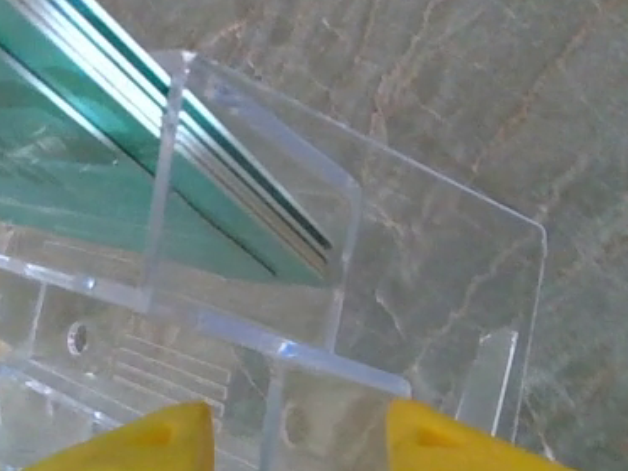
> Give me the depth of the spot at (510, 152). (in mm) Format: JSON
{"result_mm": 141}
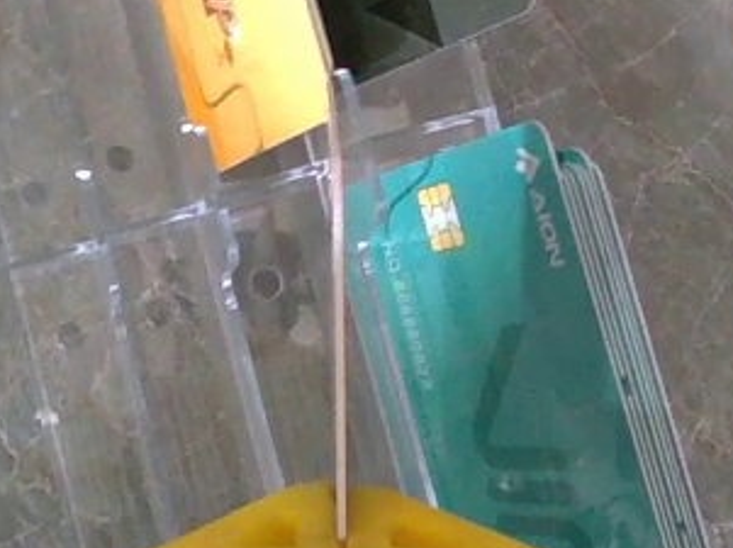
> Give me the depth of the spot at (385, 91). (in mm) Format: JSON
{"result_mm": 168}
